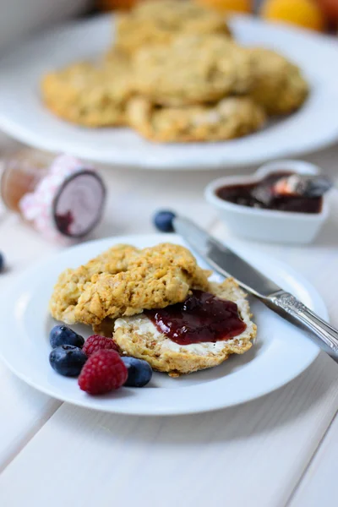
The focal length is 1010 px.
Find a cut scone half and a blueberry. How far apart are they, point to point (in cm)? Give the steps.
Cut scone half: pixel (184, 355), depth ~ 46.0 cm
Blueberry: pixel (68, 360), depth ~ 45.6 cm
Offset in the image plane ~ 5.3 cm
Depth offset = 46.0 - 45.6 = 0.4 cm
Straight-line distance = sqrt(offset in the image plane**2 + depth offset**2) = sqrt(5.3**2 + 0.4**2) = 5.3 cm
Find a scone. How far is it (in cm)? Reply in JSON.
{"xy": [126, 284], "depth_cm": 48.2}
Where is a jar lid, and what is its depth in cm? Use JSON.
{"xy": [79, 204], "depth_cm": 60.5}
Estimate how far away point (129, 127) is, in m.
0.73
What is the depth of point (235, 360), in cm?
48.1
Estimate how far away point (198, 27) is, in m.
0.80
